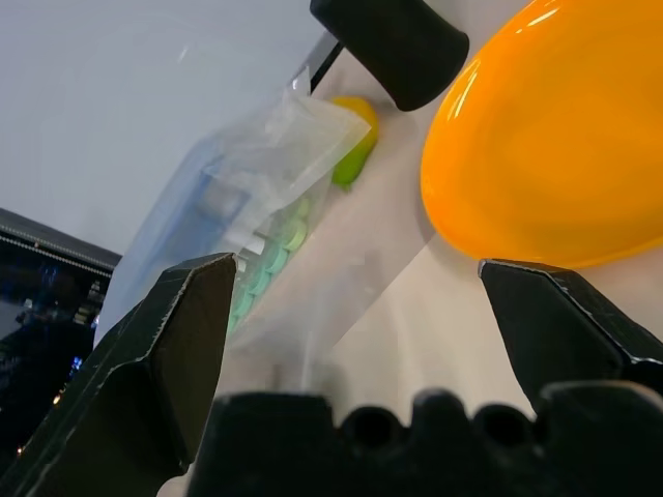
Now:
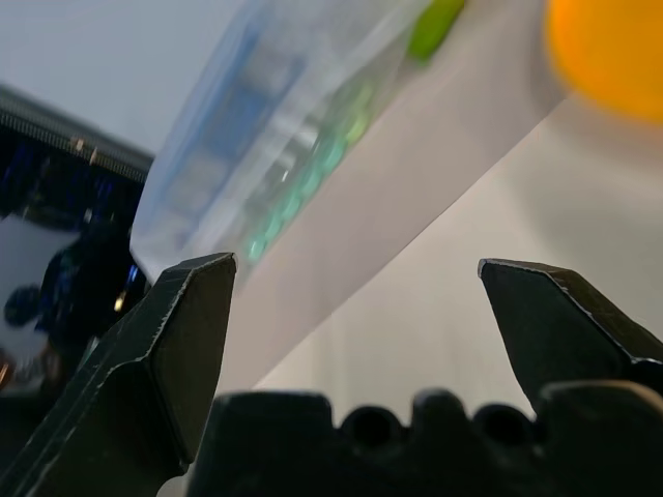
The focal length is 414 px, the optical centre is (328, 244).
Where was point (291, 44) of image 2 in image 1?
[239, 179]
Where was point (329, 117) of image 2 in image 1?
[273, 231]
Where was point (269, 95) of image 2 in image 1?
[221, 219]
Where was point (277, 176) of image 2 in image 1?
hidden
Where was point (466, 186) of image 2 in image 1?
[379, 294]
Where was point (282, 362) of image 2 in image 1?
hidden
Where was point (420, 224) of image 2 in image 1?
[347, 324]
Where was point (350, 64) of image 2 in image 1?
[286, 196]
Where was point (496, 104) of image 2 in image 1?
[397, 229]
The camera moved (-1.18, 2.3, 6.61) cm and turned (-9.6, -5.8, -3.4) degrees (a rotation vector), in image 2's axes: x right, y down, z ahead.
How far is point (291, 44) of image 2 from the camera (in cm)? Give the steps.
In image 1: (239, 179)
Lens distortion: small
With the camera's turn undone = (239, 179) rotated by (9.6, 5.8, 3.4) degrees = (285, 103)
Shift in y = 103 - 44 = 59 px
Pixels from centre = 103 - 244 = -141 px
Depth = (focal length * move down - pixels from centre * move ahead) / shift = (414 * 2.3 - (-141) * 6.61) / 59 = (952.2 - (-932.01)) / 59 = 1884.21 / 59 = 31.9 cm
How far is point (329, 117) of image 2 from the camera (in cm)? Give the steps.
In image 1: (273, 231)
Lens distortion: small
With the camera's turn undone = (273, 231) rotated by (9.6, 5.8, 3.4) degrees = (318, 159)
Shift in y = 159 - 117 = 42 px
Pixels from centre = 159 - 244 = -85 px
Depth = (focal length * move down - pixels from centre * move ahead) / shift = (414 * 2.3 - (-85) * 6.61) / 42 = (952.2 - (-561.85)) / 42 = 1514.05 / 42 = 36.0 cm
